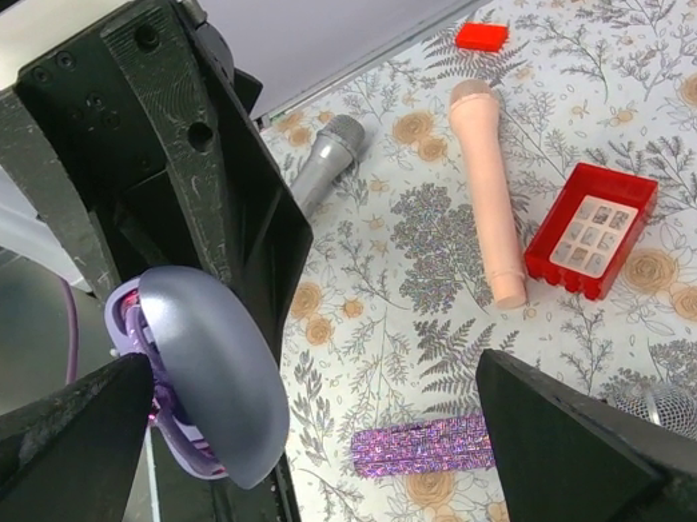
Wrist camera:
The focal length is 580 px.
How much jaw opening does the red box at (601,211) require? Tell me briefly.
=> Edge to edge, the red box at (601,211) spans 2.7 in.
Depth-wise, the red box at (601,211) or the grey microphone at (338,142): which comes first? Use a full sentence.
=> Of the red box at (601,211) and the grey microphone at (338,142), the shallower in depth is the red box.
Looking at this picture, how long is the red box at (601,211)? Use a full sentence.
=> The maximum extent of the red box at (601,211) is roughly 4.1 in.
